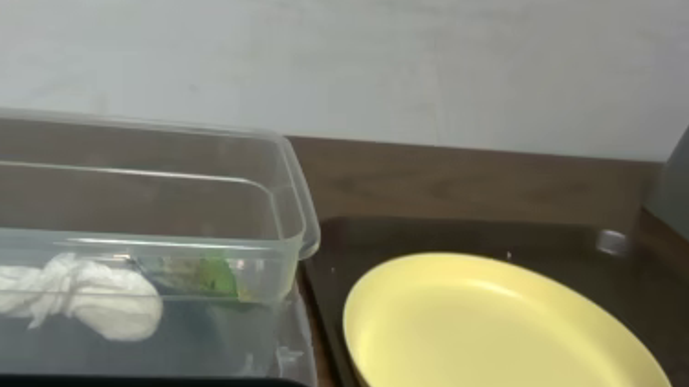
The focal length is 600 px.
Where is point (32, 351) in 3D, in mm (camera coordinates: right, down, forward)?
(-143, 72, 252)

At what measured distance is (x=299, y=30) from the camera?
22.67 inches

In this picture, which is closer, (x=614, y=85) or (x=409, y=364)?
(x=409, y=364)

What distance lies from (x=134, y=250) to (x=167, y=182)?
128 mm

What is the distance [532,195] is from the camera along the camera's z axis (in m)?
0.603

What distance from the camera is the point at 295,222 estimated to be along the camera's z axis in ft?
0.929

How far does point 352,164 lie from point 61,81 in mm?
290

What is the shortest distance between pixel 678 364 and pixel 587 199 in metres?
0.239

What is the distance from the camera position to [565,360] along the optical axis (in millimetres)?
381

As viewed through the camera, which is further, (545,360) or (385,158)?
(385,158)

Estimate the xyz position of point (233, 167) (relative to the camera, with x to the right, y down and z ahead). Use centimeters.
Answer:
(-6.8, -1.6, 36.2)

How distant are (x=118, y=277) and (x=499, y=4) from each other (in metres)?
0.492

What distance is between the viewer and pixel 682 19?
667mm

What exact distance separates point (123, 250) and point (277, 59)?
38.0cm

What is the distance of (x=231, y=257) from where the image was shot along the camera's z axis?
0.249 meters

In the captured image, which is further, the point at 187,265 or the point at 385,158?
the point at 385,158

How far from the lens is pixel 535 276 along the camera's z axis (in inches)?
16.74

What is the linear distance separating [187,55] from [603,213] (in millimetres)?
421

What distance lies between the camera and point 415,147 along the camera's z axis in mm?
653

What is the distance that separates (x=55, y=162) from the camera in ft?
1.110

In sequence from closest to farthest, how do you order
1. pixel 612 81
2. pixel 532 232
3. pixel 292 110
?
1. pixel 532 232
2. pixel 292 110
3. pixel 612 81

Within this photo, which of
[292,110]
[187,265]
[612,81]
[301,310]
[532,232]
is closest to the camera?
[187,265]

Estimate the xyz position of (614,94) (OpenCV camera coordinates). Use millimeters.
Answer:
(286, -104, 692)
